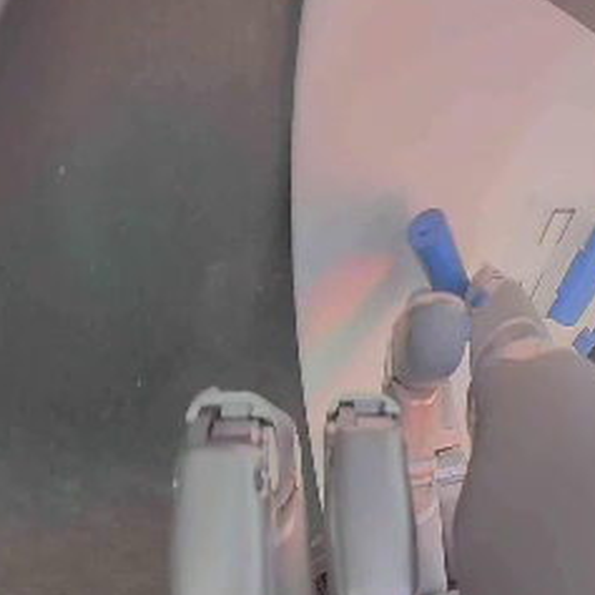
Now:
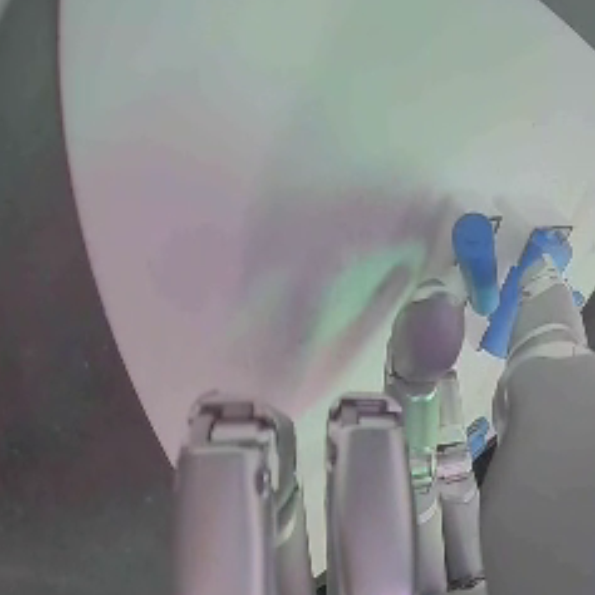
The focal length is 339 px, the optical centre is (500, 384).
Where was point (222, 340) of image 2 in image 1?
[368, 284]
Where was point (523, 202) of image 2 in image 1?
[583, 195]
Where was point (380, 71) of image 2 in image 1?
[505, 99]
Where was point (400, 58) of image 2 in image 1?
[518, 91]
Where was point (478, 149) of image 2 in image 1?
[561, 156]
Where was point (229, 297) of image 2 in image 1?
[382, 251]
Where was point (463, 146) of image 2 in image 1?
[551, 154]
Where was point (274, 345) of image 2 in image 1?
[403, 293]
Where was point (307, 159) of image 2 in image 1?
[452, 157]
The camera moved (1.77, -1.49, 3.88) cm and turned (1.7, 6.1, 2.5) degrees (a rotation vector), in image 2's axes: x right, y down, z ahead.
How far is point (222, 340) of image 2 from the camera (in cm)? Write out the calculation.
In image 1: (368, 284)
Lens distortion: too large to triangulate
Estimated depth ~ 8.2 cm
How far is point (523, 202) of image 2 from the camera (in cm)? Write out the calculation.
In image 1: (583, 195)
Lens distortion: too large to triangulate
Estimated depth ~ 15.6 cm
